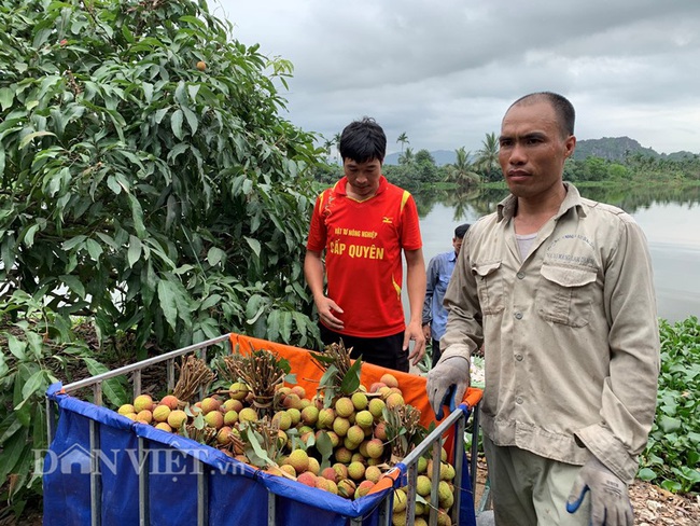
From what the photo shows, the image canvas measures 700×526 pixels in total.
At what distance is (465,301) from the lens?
1785mm

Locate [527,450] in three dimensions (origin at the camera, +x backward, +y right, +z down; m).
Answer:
(-1.48, 0.49, 0.51)

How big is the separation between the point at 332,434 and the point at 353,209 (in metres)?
1.06

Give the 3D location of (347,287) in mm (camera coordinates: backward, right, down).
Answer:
(-2396, -12, 108)

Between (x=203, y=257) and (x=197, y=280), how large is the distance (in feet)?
1.15

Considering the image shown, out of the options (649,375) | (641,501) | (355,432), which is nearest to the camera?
(649,375)

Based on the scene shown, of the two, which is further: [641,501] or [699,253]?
[699,253]

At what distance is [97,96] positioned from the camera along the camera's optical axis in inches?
98.7

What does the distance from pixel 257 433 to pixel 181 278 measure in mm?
1343

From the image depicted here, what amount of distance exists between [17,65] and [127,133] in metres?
0.54

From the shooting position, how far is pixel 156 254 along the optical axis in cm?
227

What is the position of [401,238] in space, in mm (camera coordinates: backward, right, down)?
(-2410, 229, -109)

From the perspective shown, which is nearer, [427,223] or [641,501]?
[641,501]

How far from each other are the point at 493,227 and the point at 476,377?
334 centimetres

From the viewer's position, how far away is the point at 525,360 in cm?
148

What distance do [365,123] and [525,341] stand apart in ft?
4.21

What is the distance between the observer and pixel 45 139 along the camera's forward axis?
235cm

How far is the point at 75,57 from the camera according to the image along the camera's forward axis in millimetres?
2754

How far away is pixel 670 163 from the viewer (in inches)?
2120

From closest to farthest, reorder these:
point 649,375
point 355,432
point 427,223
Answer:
point 649,375 → point 355,432 → point 427,223

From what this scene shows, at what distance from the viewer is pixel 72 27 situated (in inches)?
103

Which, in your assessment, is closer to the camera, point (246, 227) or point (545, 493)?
point (545, 493)

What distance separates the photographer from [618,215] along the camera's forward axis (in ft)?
4.62
